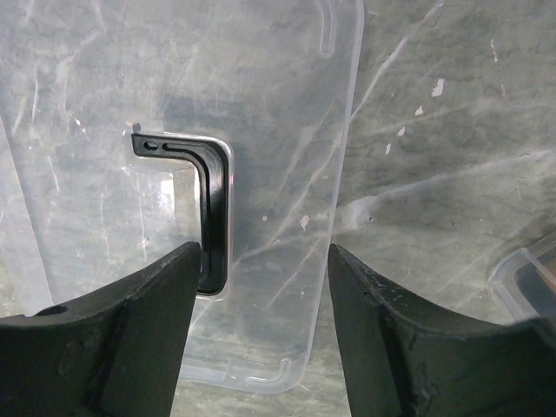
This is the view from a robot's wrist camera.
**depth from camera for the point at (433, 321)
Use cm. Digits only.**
7.1

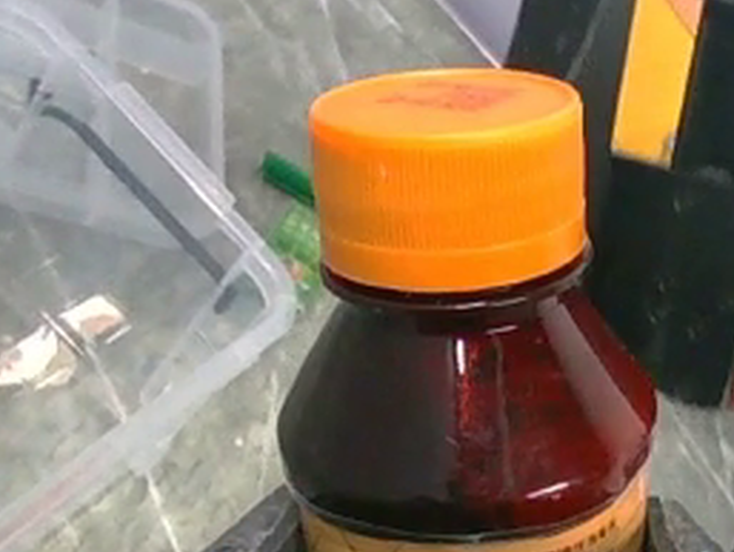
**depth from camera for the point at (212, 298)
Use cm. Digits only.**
45.2

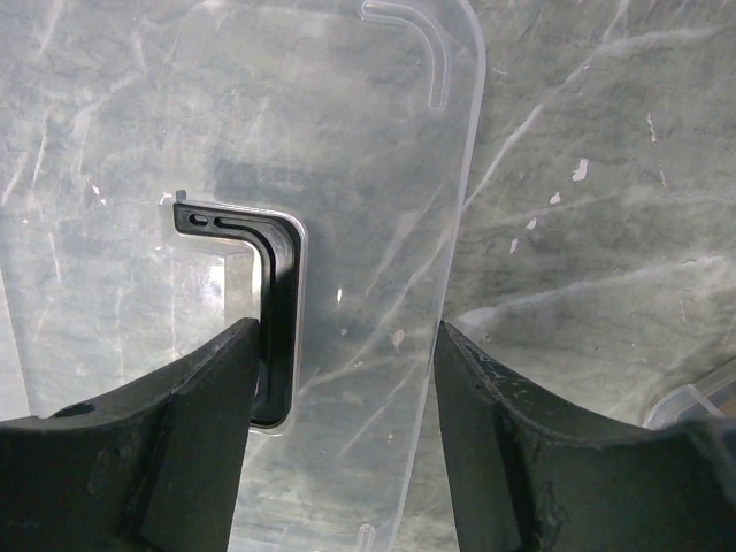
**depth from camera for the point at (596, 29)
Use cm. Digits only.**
12.6

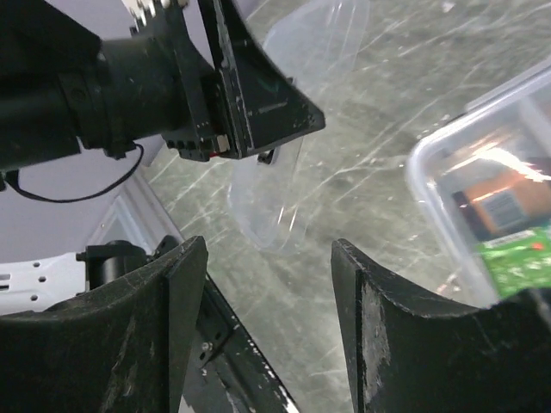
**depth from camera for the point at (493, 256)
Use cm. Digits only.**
17.7

